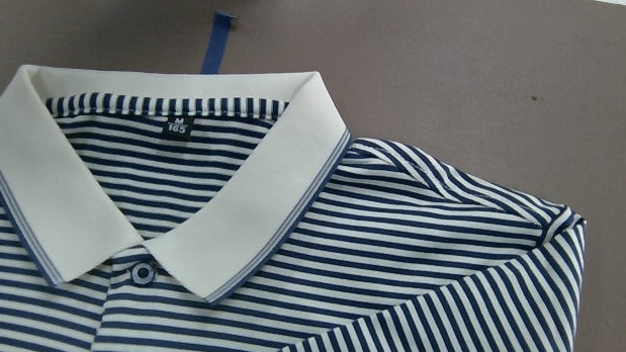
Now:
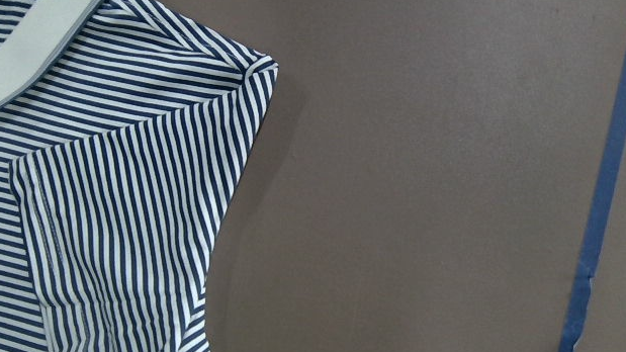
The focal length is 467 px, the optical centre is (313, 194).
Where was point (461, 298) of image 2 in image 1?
out of view
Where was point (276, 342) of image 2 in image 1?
out of view
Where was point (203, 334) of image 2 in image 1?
out of view
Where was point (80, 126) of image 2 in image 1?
[334, 309]
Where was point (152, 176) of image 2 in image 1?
out of view
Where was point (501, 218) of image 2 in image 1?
out of view
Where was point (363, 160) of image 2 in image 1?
out of view
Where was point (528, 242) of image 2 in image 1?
out of view
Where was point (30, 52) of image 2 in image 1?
[256, 213]
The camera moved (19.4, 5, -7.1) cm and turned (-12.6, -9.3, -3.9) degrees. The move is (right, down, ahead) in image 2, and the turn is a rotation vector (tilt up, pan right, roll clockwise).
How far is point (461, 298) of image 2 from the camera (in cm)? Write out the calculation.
Same point in image 1: out of view, so can't triangulate
Depth ≈ 26.3 cm
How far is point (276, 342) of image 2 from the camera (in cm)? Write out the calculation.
Same point in image 1: out of view, so can't triangulate
Depth ≈ 27.1 cm
